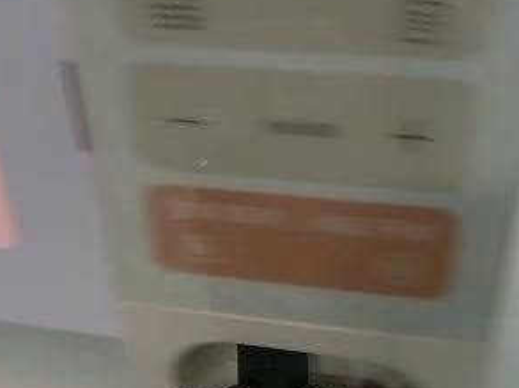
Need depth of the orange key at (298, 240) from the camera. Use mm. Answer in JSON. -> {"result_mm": 133}
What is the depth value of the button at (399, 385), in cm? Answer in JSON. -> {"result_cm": 15.6}
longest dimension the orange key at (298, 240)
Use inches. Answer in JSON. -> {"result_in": 2.3}
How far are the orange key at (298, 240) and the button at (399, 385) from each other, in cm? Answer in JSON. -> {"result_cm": 5.1}
